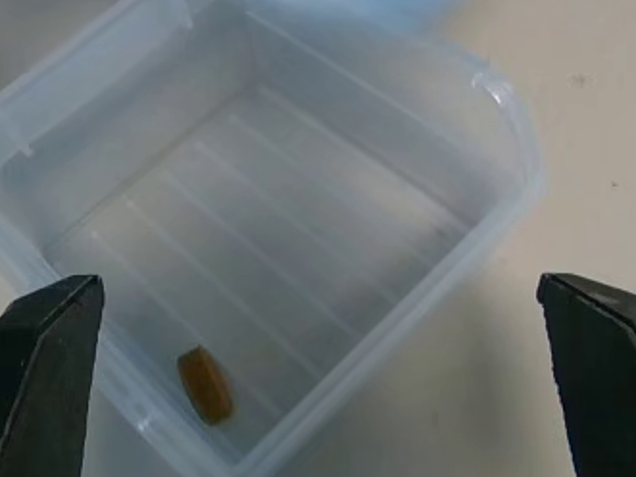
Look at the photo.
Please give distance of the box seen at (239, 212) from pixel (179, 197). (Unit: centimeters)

1.9

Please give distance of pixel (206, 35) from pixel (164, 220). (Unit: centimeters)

5.8

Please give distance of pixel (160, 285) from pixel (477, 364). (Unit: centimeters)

7.9

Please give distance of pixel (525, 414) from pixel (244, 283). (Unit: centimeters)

7.2

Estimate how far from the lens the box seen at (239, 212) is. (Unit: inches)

7.9

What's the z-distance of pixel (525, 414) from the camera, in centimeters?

16.2

